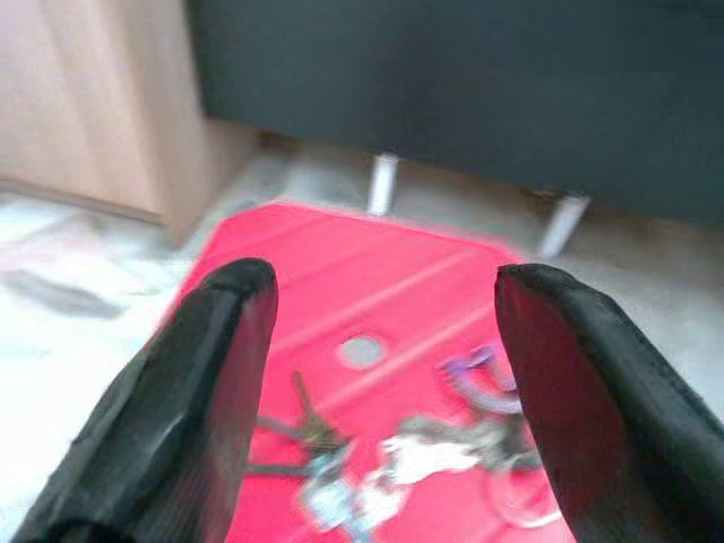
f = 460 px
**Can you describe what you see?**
I see my two dark gripper fingers over a bright pinkish-red surface with a jumble of small items on it, and a dark panel and light wooden furniture behind.

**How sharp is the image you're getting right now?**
It's quite blurry, so fine details are hard to make out.

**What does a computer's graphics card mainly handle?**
Rendering images for the display

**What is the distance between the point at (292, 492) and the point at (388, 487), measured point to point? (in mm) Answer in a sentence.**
The actual distance between the point at (292, 492) and the point at (388, 487) is close to 50mm.

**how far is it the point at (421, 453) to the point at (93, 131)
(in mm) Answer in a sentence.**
Between the point at (421, 453) and the point at (93, 131), the distance is 786mm.

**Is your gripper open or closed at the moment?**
My gripper is open, with a wide gap between its two fingers.

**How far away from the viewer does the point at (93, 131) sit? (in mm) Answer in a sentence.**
Seen from the camera, the point at (93, 131) lies at a depth of 769mm.

